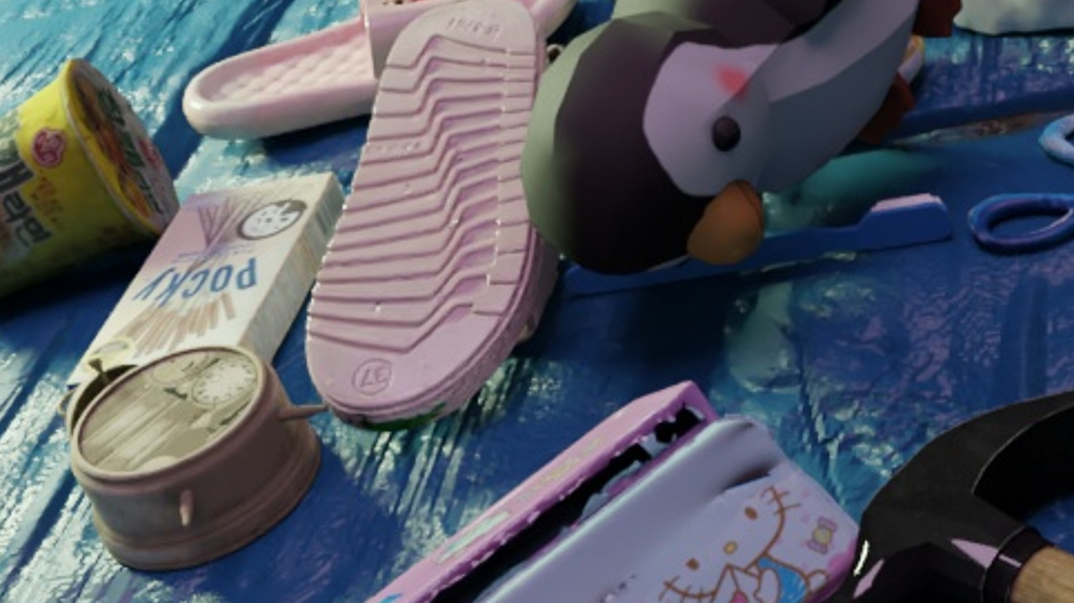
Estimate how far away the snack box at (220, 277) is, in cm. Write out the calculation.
Opposite edges: (66, 408), (334, 177)
True span ~ 16.1 cm
Span in pixels = sqrt((334 - 66)**2 + (408 - 177)**2) = 354 px
Focal length ~ 2040 px
Distance = focal length * true span / span in pixels = 2040 * 16.1 / 354 = 92.8 cm
